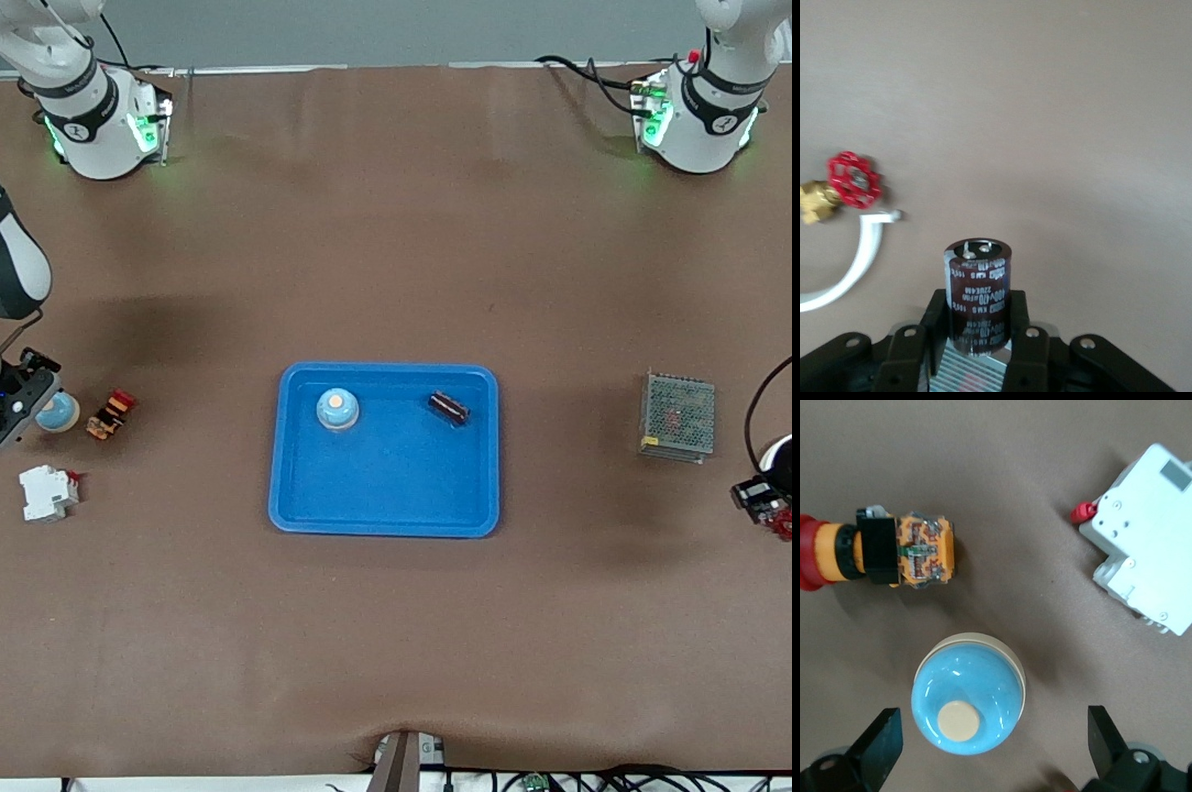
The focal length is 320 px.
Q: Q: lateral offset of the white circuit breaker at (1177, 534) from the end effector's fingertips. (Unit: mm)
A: right: 82 millimetres
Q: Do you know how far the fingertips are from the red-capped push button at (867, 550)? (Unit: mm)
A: 102 millimetres
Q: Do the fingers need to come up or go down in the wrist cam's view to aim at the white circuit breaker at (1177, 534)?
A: up
